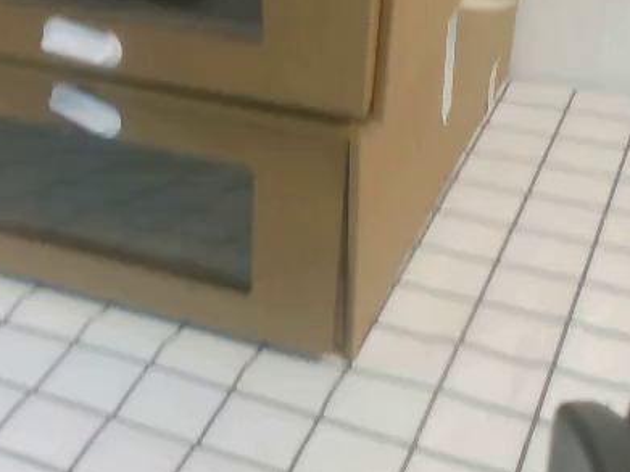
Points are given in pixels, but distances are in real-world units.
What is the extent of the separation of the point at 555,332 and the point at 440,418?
8.8 cm

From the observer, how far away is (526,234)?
58.2cm

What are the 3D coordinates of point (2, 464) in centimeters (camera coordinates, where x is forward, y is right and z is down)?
(43.8, -14.4, 10.6)

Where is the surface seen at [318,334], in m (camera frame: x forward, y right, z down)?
(0.493, 0.002, 0.050)

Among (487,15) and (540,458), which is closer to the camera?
(540,458)

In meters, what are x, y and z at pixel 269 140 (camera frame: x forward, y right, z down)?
(0.438, -0.020, -0.043)

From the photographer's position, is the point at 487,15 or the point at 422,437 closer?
the point at 422,437

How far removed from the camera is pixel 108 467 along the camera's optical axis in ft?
1.434

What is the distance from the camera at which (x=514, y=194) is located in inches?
24.23

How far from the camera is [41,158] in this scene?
49.8 cm

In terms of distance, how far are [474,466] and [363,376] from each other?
7.4 cm

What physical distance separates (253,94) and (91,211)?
128 mm

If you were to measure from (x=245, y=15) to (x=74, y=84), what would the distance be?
9.9 centimetres

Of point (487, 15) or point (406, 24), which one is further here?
point (487, 15)

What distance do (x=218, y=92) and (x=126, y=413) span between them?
0.161 m

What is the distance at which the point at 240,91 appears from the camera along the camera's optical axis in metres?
0.431

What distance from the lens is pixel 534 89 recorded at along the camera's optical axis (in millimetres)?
725

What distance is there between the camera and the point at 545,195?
0.613 m

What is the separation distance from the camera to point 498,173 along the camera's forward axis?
63.5 centimetres

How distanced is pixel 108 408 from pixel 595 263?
0.281 metres

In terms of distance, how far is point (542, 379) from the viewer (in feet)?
1.588
